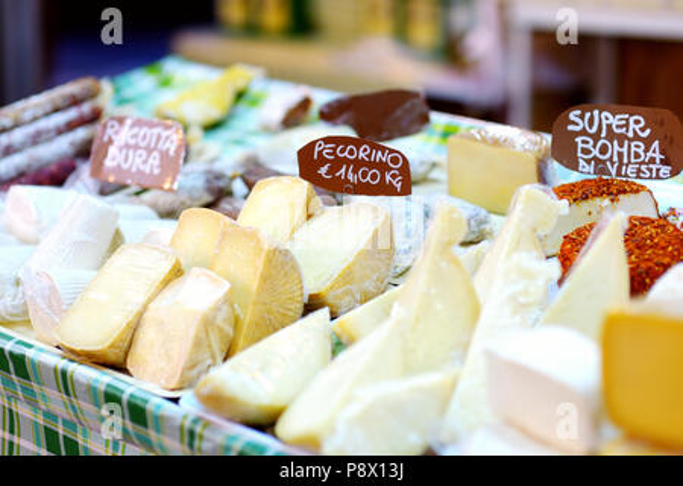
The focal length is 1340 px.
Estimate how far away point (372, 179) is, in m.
1.456
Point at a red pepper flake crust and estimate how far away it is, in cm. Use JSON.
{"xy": [598, 189], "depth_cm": 152.5}
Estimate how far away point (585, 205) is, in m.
1.523
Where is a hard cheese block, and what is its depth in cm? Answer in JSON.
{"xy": [269, 372], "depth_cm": 123.0}
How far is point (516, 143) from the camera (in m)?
1.624
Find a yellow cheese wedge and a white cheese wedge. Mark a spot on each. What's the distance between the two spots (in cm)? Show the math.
Yellow cheese wedge: pixel (437, 298), depth ≈ 121.2 cm
White cheese wedge: pixel (492, 327), depth ≈ 118.9 cm
Difference across the image ≈ 5.3 cm
Depth difference = 121.2 − 118.9 = 2.3 cm
Straight-line distance = √(difference across the image² + depth difference²) = √(5.3² + 2.3²) = 5.8 cm
